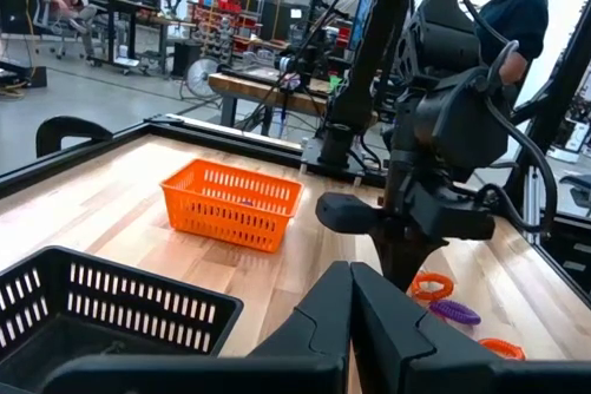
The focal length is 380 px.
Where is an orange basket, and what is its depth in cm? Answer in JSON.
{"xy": [231, 204], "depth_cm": 41.7}
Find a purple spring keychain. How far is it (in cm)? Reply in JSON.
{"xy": [454, 312], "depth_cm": 40.0}
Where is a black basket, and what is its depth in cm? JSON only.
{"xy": [72, 306], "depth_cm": 29.3}
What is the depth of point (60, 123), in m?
0.57
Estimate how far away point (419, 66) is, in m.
0.36
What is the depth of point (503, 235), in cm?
68.7
